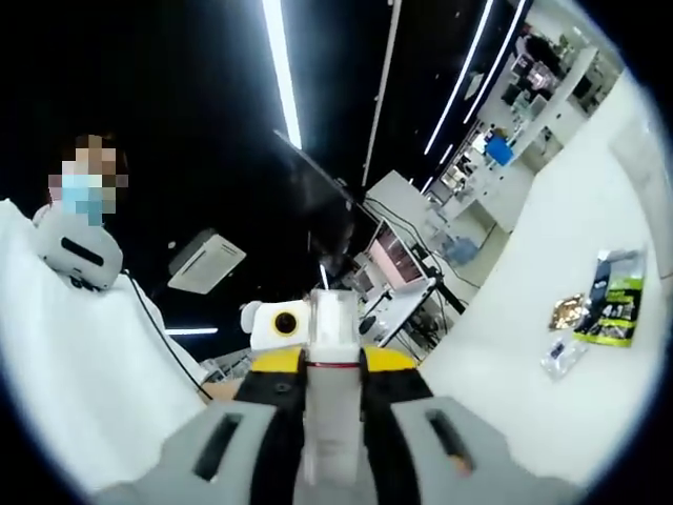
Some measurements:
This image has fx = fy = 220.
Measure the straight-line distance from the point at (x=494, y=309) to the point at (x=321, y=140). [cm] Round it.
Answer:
approx. 301 centimeters
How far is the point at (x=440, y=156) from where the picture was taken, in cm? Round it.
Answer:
approx. 516 centimeters
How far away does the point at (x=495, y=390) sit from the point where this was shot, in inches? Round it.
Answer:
approx. 8 inches
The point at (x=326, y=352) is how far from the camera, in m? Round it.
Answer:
approx. 0.11 meters
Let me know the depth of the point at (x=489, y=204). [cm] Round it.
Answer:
approx. 236 centimeters
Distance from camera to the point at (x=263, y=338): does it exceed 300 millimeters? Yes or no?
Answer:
no
